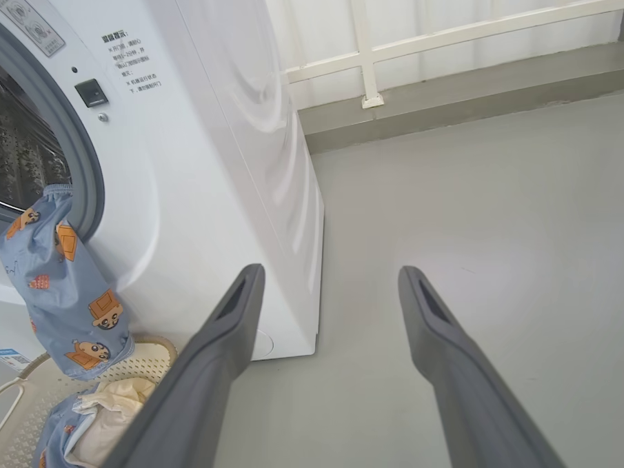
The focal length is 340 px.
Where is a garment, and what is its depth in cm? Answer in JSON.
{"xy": [77, 311], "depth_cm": 39.4}
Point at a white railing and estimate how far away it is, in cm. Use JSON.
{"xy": [423, 43], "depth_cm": 101.3}
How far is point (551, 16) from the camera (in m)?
0.949
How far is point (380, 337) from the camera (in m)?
0.545
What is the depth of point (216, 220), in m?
0.361
